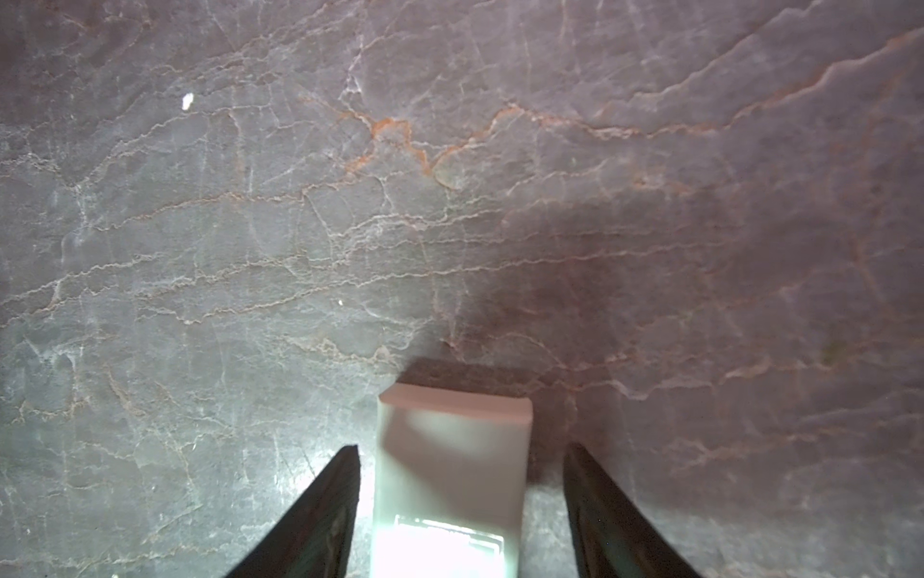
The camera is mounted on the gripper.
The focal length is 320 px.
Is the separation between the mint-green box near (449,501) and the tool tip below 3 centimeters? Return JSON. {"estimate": true}
